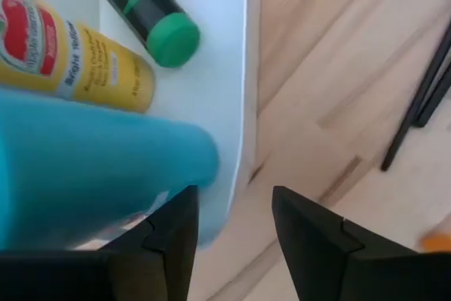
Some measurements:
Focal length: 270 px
**How close are the fingertips to the yellow bottle at pixel (14, 46), distance-wise (centimeters)? Round it. Just the number.**
10

**Looking down the gripper's axis, how far ahead of the tips is the green paint bottle at pixel (164, 28) (centimeters)? Round it. Just the number.**
8

**need to line up on the green paint bottle at pixel (164, 28), how much each way
In centimeters, please. Round it.**
4 left / 7 up

